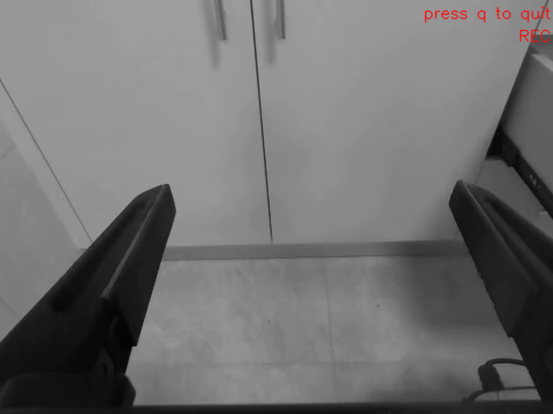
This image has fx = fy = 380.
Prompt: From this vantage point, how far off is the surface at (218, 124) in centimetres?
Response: 65

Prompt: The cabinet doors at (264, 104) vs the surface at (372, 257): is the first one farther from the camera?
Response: no

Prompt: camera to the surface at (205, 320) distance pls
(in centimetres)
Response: 87

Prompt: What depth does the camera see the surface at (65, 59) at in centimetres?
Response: 56

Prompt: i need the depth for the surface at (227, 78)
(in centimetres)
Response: 59

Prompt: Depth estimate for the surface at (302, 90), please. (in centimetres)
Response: 60

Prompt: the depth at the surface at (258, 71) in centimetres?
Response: 58

